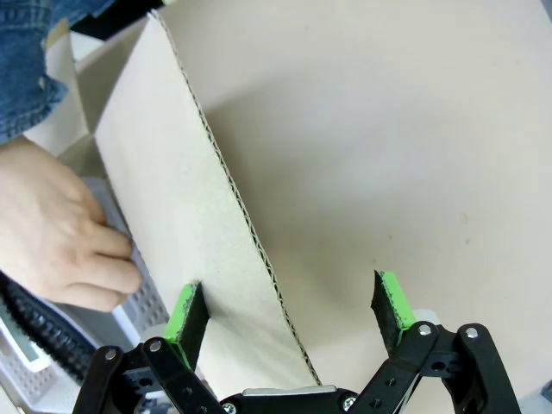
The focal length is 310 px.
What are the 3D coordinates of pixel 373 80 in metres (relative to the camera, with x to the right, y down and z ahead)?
(0.086, -0.119, 0.252)

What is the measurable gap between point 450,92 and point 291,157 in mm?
163

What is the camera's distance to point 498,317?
0.262 metres

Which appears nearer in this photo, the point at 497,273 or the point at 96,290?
the point at 96,290

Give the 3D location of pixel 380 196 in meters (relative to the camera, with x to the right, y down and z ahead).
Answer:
(0.091, -0.016, 0.265)

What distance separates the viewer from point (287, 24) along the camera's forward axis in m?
0.255

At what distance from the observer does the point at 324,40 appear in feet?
0.831

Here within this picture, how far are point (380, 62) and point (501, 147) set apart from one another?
14.2 cm

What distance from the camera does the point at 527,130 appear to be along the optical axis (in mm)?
234

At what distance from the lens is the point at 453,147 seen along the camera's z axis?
250 mm

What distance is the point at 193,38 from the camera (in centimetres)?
26.8

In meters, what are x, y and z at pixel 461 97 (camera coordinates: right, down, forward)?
(0.171, -0.110, 0.242)

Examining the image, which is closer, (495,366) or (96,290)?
(495,366)

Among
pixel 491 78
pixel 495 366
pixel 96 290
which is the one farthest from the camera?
pixel 491 78

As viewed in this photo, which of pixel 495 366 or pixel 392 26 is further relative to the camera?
pixel 392 26

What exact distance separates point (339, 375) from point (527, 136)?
0.313 m

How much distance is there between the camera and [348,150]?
26.3 cm

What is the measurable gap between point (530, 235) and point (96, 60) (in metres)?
0.506

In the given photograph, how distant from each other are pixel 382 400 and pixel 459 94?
0.277 metres

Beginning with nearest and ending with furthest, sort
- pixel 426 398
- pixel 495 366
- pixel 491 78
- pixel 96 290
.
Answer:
pixel 495 366 → pixel 96 290 → pixel 491 78 → pixel 426 398

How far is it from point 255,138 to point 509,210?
256mm

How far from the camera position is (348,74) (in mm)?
255

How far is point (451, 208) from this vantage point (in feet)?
0.842
